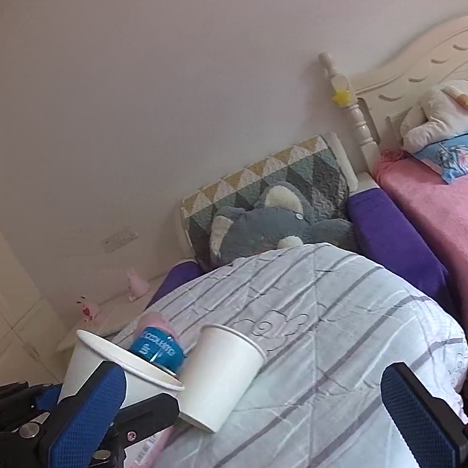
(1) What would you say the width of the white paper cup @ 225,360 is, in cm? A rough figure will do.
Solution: Something like 6 centimeters.
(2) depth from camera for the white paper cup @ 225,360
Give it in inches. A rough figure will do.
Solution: Estimated at 10 inches.
